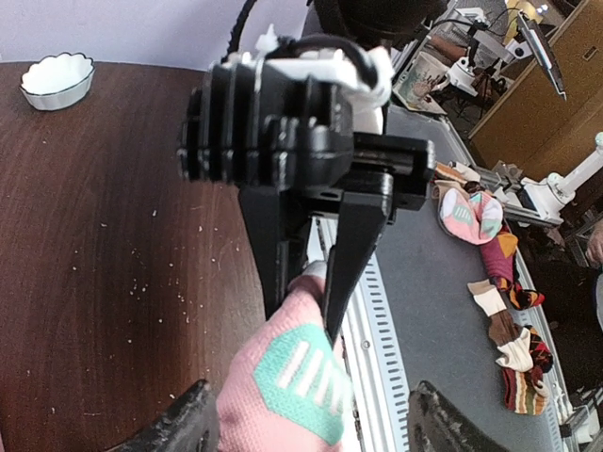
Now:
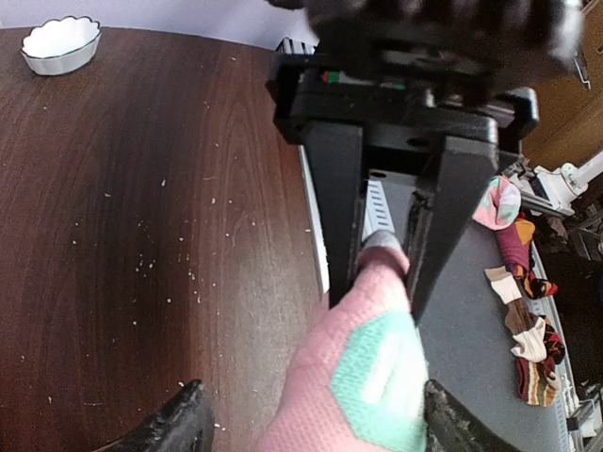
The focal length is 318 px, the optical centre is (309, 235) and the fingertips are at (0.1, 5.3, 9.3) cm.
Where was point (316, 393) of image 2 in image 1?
[243, 379]
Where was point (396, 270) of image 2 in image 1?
[314, 295]
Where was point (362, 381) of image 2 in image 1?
[275, 372]
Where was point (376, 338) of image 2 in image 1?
[289, 344]
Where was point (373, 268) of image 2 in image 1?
[295, 293]
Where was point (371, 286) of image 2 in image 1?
[291, 307]
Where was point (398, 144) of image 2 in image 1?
[316, 196]
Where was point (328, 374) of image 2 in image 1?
[253, 367]
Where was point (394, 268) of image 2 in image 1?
[312, 293]
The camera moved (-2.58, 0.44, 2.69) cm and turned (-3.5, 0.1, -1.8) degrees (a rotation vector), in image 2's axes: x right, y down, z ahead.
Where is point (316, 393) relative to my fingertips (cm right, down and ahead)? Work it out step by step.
Match in image 1: (243, 379)
Lens distortion: too large to triangulate
Estimated depth ≈ 7.5 cm
Right of the camera ≈ 0.2 cm
Down from the camera ≈ 4.1 cm
From the fingertips = (right, down, depth) - fingertips = (0.2, 4.1, 7.5) - (0.1, 5.3, 9.3) = (0.1, -1.2, -1.8) cm
Between the fingers? no
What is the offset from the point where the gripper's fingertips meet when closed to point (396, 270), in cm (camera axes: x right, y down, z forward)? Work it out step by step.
Match in image 1: (314, 295)
Lens distortion: small
Corrected for the turn = (314, 295) rotated by (3.5, -0.1, 1.8) degrees = (312, 275)
Parallax in x = 312 - 396 = -84 px
Pixels from centre = 312 - 309 = 3 px
Depth = (focal length × move right - pixels from centre × move ahead) / parallax = (318 × (-2.58) - 3 × 2.69) / (-84) = (-820.44 - 8.07) / (-84) = -828.51 / (-84) = 9.9 cm
Right of the camera = (x - centre x) × depth / focal length = (396 - 309) × 9.9 / 318 = 2.7 cm
Down from the camera = (y - centre y) × depth / focal length = (270 - 235) × 9.9 / 318 = 1.1 cm
From the fingertips = (right, down, depth) - fingertips = (2.7, 1.1, 9.9) - (0.1, 5.3, 9.3) = (2.6, -4.2, 0.6) cm
Between the fingers? no
